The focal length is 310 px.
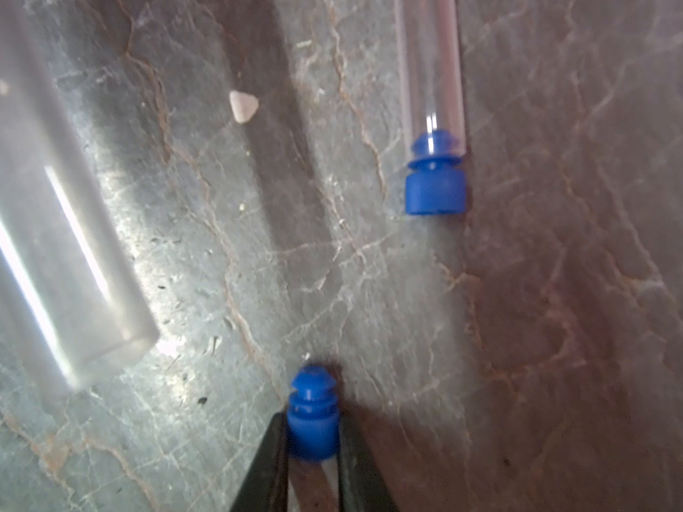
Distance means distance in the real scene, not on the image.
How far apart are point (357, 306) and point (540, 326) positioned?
0.058 meters

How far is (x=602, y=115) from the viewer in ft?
0.339

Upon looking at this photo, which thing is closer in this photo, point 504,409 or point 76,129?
point 76,129

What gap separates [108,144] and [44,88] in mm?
24

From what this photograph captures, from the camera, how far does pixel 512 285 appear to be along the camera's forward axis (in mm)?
103

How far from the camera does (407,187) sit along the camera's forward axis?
0.089 metres

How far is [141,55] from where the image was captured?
0.086 metres

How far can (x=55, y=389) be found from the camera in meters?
0.087

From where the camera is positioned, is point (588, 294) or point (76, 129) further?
point (588, 294)

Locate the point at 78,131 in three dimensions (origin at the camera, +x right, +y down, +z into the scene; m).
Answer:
(-0.078, -0.034, 0.084)

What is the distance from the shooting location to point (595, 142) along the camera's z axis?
0.339 feet

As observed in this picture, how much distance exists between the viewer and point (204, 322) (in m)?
0.092

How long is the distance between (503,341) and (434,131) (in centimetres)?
6.4

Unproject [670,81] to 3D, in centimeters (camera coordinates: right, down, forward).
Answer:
(9.8, -4.9, 10.5)

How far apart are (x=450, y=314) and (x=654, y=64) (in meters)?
0.093

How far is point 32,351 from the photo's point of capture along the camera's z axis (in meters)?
0.086

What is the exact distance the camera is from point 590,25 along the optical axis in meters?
0.101

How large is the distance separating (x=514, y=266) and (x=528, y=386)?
0.119ft

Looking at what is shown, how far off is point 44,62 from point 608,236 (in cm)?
17.7

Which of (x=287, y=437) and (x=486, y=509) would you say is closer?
(x=287, y=437)

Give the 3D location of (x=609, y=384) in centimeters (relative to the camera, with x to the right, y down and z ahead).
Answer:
(8.4, 3.8, 10.8)
